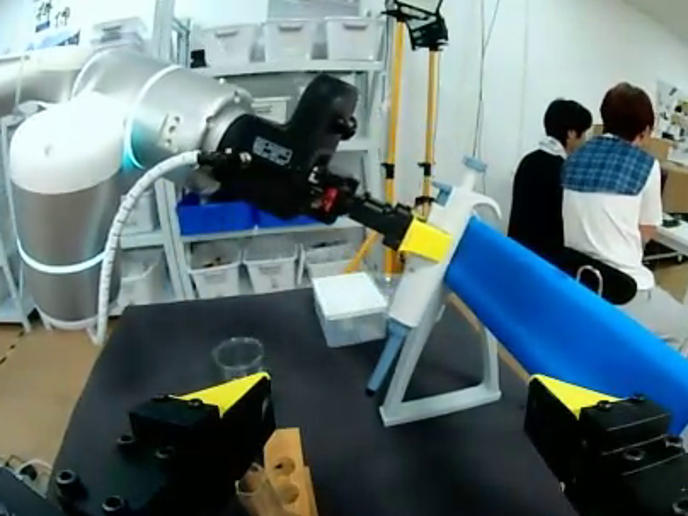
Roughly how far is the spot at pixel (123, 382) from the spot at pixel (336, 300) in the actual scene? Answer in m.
Approximately 0.390 meters.
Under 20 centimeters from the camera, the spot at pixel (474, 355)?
No
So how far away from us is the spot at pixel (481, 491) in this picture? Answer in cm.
Depth: 30.7 centimeters.
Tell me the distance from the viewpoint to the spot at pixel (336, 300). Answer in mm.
586 millimeters from the camera.
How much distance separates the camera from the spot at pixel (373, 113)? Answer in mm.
Depth: 2057 millimeters.
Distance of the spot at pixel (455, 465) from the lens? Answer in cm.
About 34.6 centimeters.
